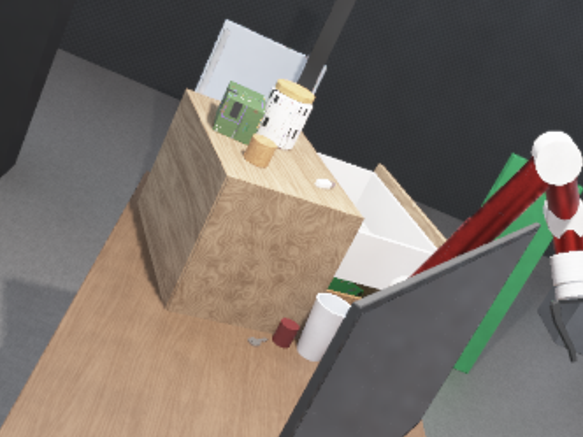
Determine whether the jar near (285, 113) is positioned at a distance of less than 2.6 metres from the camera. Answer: yes
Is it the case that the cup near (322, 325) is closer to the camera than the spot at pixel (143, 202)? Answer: yes
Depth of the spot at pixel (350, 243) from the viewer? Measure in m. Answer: 1.44
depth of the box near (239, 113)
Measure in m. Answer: 1.47
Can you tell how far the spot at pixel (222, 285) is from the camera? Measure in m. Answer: 1.41
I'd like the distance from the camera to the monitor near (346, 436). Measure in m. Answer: 0.87
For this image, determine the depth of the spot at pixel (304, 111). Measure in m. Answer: 1.54
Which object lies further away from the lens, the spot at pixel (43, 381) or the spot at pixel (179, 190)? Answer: spot at pixel (179, 190)
